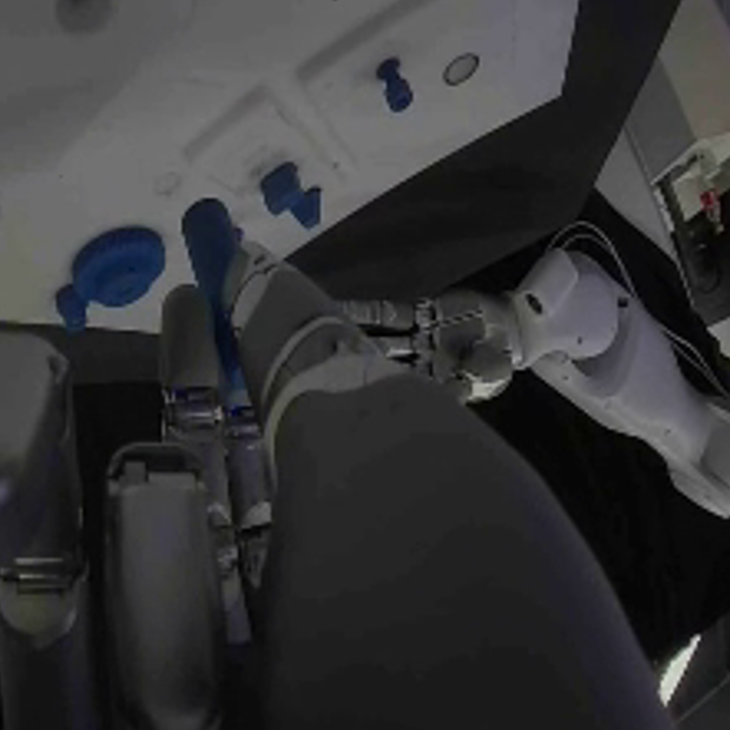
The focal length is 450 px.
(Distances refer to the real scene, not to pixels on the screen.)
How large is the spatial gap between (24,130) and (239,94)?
3.92 inches

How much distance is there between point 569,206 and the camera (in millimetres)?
619

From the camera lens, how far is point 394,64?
8.57 inches

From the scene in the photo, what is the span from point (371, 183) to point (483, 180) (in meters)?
0.15

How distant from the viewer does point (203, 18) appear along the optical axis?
0.15 meters

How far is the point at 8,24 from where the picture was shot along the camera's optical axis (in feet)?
0.34

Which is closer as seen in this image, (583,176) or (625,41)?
(625,41)

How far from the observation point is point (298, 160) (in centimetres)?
26.8

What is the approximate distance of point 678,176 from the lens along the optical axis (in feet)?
4.43

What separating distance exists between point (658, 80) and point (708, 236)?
0.49m

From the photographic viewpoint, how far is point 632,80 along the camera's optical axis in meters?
0.34

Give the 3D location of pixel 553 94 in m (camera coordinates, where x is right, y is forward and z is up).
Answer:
(0.150, 0.320, 0.176)

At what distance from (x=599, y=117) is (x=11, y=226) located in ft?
1.56

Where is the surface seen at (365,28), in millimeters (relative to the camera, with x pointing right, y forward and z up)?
(1, 195, 131)

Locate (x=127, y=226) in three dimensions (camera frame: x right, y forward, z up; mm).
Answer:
(-142, 243, 71)

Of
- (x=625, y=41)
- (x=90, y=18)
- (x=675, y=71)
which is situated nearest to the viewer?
(x=90, y=18)

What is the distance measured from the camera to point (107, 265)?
0.24 meters

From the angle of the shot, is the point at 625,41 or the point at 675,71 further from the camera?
the point at 675,71

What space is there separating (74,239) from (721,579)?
1.80 m

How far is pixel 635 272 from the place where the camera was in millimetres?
1302

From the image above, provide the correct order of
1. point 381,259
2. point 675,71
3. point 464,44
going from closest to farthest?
point 464,44, point 381,259, point 675,71

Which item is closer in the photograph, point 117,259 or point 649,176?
point 117,259

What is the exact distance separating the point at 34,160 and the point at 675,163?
1.68m
